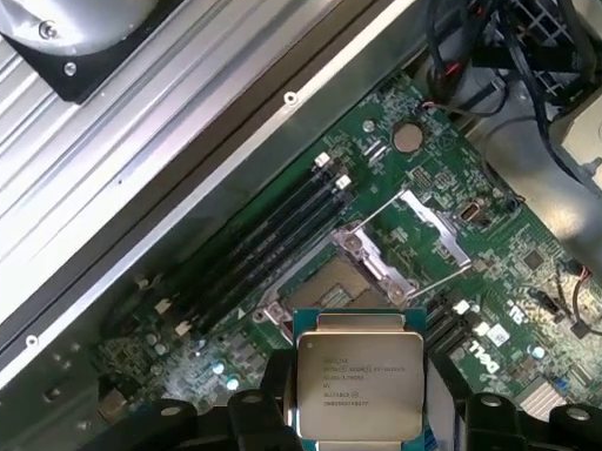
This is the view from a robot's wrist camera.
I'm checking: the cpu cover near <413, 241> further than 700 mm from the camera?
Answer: No.
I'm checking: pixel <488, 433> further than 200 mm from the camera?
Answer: No.
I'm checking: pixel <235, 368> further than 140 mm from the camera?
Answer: Yes.
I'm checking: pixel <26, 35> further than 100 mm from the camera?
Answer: Yes.
